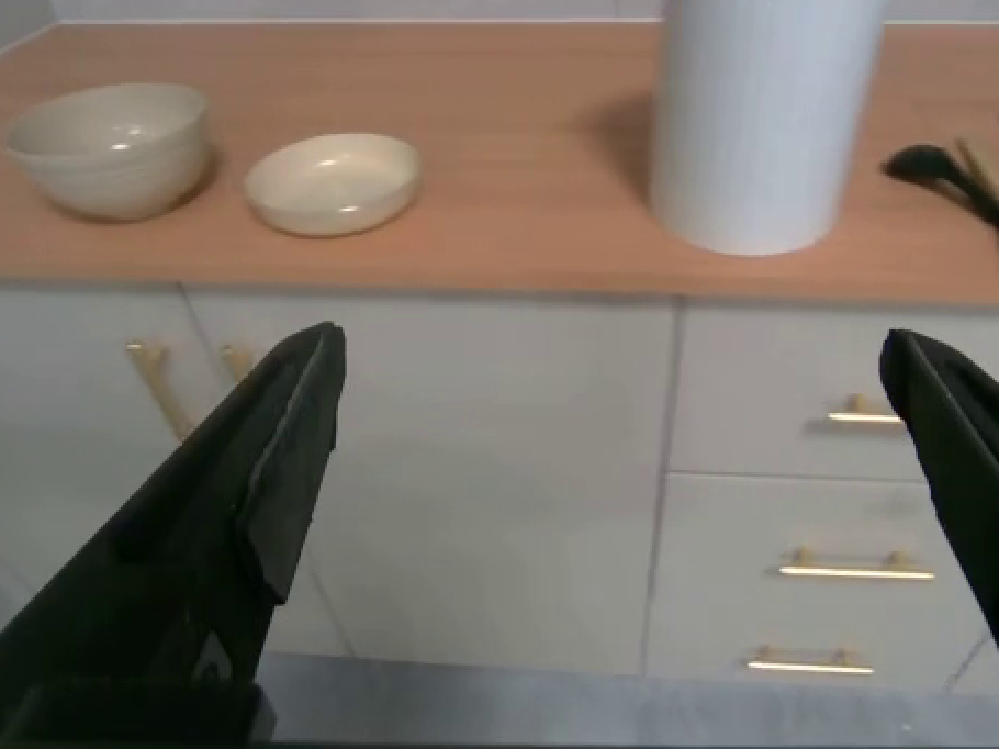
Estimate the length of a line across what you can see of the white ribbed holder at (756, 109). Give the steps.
Physical size: about 13.0 cm
Opposite edges: (654, 102), (858, 117)
Apparent size = sqrt((858 - 654)^2 + (117 - 102)^2) = 205 px
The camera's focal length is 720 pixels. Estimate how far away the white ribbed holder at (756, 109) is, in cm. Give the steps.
Depth = focal length * physical size / apparent size = 720 * 13.0 / 205 = 45.7 cm
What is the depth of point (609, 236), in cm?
52.1
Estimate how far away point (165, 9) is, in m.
0.961
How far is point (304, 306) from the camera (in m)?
0.545
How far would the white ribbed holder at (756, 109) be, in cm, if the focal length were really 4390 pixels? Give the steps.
Depth = focal length * physical size / apparent size = 4390 * 13.0 / 205 = 278.4 cm
